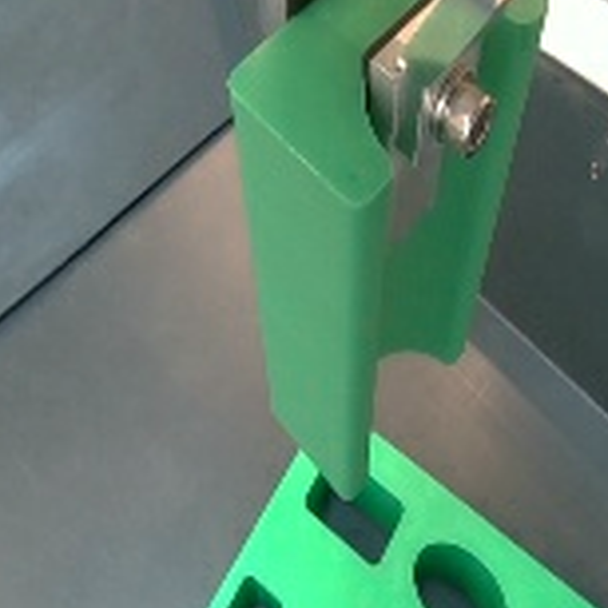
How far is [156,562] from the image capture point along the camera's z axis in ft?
1.36

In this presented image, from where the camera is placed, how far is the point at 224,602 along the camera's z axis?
1.154 feet

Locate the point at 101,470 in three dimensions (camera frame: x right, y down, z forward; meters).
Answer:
(-0.144, 0.089, 0.443)

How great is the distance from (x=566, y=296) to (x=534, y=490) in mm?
104

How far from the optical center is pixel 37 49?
493 mm

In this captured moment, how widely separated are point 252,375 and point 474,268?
1.028 feet

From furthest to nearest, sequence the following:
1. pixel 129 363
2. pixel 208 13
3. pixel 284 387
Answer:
pixel 208 13, pixel 129 363, pixel 284 387

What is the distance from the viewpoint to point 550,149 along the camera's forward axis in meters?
0.39

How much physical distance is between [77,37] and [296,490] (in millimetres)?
334

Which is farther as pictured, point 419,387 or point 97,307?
point 97,307

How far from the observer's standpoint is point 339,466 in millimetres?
175

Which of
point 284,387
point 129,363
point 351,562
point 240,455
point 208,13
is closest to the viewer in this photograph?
point 284,387

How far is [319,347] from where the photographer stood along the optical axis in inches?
5.70

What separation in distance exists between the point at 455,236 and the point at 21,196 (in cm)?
43.1

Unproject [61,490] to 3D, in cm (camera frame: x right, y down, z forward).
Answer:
(-17.0, 9.9, 43.8)

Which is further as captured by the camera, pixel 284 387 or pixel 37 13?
pixel 37 13

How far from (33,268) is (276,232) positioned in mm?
436

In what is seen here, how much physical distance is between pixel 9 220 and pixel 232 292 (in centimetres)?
18.2

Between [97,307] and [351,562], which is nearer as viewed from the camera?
[351,562]

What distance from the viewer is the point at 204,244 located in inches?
20.84

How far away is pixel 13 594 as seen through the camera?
1.339 ft

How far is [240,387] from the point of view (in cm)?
46.9

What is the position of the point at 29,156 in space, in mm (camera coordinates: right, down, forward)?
(-220, -89, 501)
